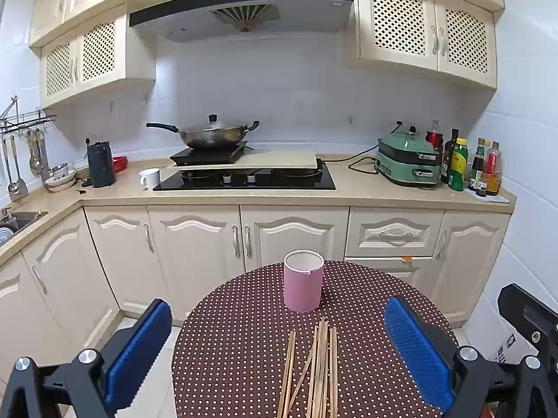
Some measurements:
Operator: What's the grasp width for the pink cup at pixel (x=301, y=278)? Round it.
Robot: About 8 centimetres, judging by the image.
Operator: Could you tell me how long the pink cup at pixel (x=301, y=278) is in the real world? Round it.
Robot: About 13 centimetres, I think.
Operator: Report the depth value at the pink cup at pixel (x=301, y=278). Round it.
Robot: I'd say 50 centimetres.
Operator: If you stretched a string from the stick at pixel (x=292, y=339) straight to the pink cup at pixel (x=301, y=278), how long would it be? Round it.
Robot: Around 12 centimetres.
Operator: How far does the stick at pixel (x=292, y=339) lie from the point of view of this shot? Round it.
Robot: It's about 47 centimetres away.
